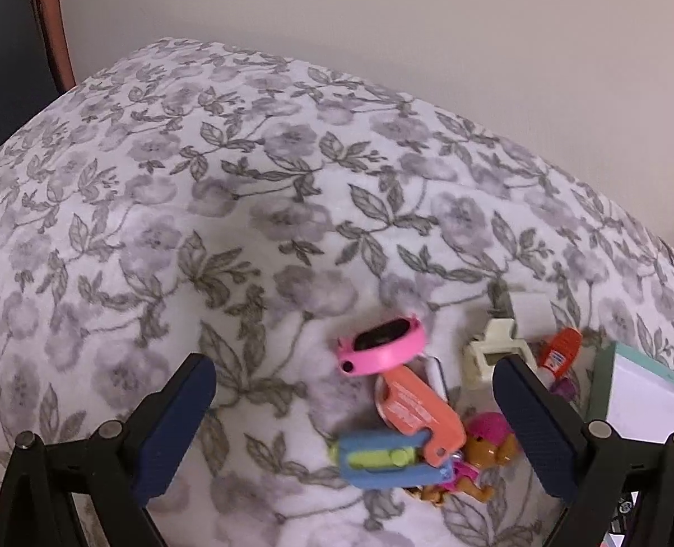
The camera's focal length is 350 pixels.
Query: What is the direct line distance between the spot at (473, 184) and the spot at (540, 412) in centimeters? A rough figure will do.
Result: about 33 cm
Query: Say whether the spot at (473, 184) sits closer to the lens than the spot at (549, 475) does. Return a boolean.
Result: false
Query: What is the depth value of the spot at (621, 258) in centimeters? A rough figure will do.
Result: about 32 cm
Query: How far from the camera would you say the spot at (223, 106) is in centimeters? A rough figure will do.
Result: about 40 cm
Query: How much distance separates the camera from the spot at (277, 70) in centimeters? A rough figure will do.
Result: about 47 cm
